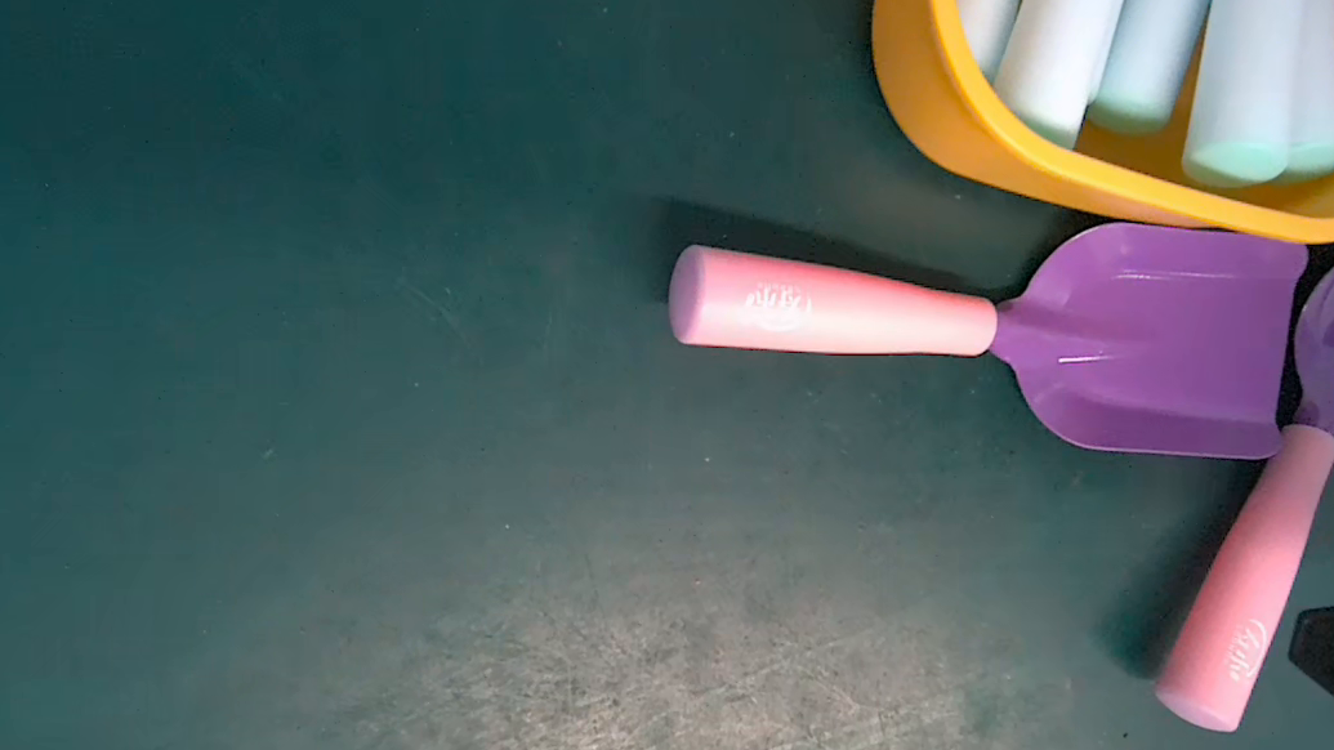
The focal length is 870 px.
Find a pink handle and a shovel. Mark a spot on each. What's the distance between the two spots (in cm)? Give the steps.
Pink handle: at (1227, 633), depth ~ 28.8 cm
Shovel: at (1142, 333), depth ~ 28.3 cm
Difference in the image plane ~ 9.8 cm
Depth difference = 28.8 - 28.3 = 0.5 cm
Distance = sqrt(difference in the image plane**2 + depth difference**2) = sqrt(9.8**2 + 0.5**2) = 9.8 cm
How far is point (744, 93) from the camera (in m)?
0.262
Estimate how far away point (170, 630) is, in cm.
25.3
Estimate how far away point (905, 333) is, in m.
0.260
